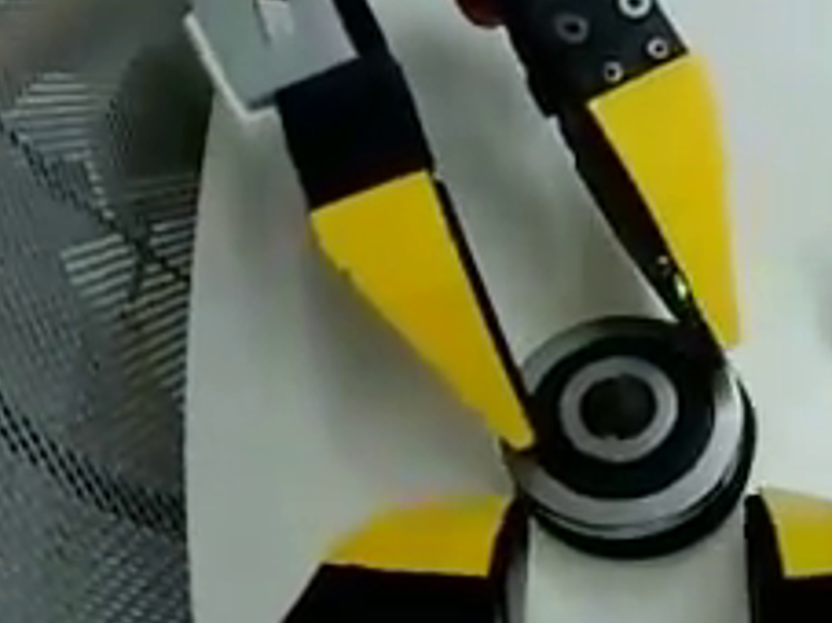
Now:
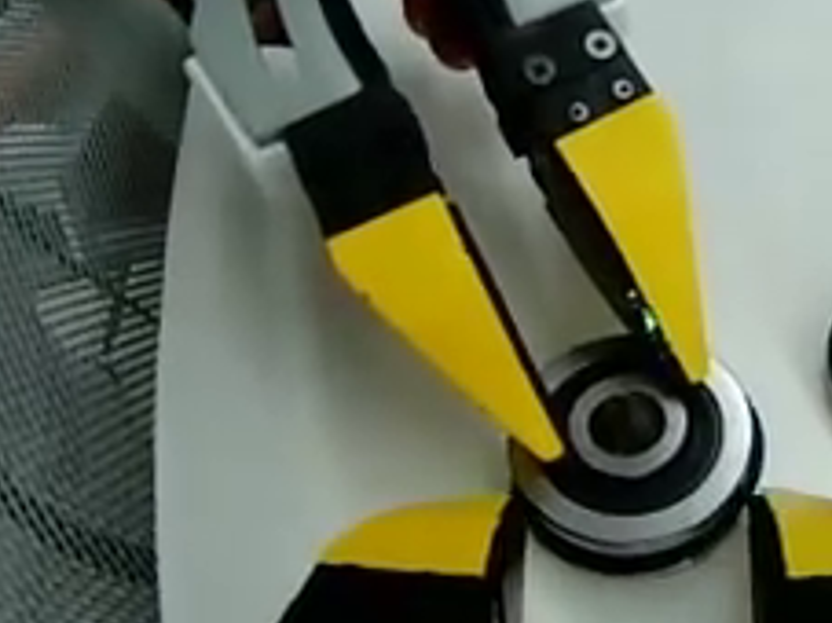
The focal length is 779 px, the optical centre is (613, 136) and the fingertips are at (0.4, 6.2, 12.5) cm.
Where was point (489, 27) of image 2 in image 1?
out of view
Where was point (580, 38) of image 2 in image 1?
out of view
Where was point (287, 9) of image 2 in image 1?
out of view
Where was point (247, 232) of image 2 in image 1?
[252, 193]
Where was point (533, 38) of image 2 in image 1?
out of view
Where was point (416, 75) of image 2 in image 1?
[433, 34]
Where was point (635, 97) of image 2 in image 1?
[671, 56]
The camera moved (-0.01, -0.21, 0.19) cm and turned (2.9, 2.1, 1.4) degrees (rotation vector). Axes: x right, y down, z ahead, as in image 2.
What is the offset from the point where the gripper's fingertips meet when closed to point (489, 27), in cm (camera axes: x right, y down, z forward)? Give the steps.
Match in image 1: out of view, so can't triangulate
Estimated depth ≈ 14.1 cm
Right of the camera = (x − centre x) × depth / focal length = (489 − 613) × 14.1 / 779 = -2.2 cm
Down from the camera = (y − centre y) × depth / focal length = (27 − 136) × 14.1 / 779 = -2.0 cm
Offset = (right, down, depth) − fingertips = (-2.2, -2.0, 14.1) − (0.4, 6.2, 12.5) = (-2.6, -8.2, 1.6) cm
Is that point where the fingertips would close? no
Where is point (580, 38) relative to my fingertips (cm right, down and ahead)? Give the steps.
Match in image 1: out of view, so can't triangulate
Estimated depth ≈ 13.9 cm
Right of the camera = (x − centre x) × depth / focal length = (580 − 613) × 13.9 / 779 = -0.6 cm
Down from the camera = (y − centre y) × depth / focal length = (38 − 136) × 13.9 / 779 = -1.7 cm
Offset = (right, down, depth) − fingertips = (-0.6, -1.7, 13.9) − (0.4, 6.2, 12.5) = (-1.0, -7.9, 1.4) cm
Is that point where the fingertips would close? no
